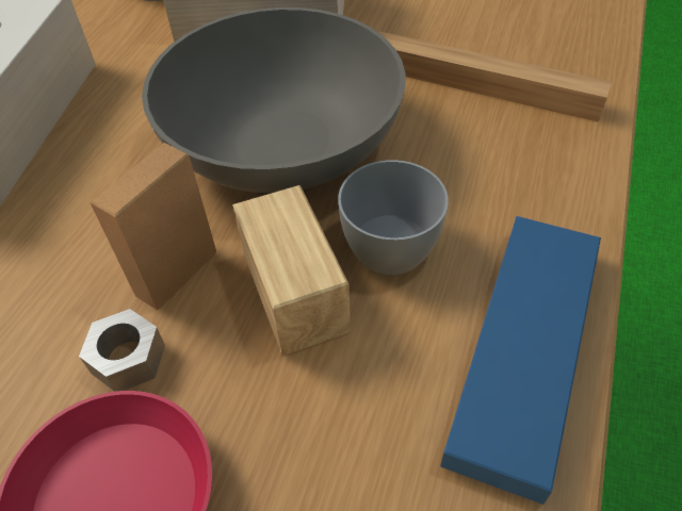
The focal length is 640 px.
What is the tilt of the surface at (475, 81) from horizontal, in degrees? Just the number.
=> 90
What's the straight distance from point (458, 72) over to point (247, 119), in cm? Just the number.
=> 14
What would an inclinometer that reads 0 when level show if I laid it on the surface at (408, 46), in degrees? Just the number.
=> 0
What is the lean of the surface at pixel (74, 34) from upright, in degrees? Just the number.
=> 0
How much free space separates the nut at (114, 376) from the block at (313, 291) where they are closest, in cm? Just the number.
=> 5
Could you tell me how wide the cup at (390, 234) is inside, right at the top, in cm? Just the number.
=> 5
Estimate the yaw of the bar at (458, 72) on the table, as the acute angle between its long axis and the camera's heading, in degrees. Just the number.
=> 64
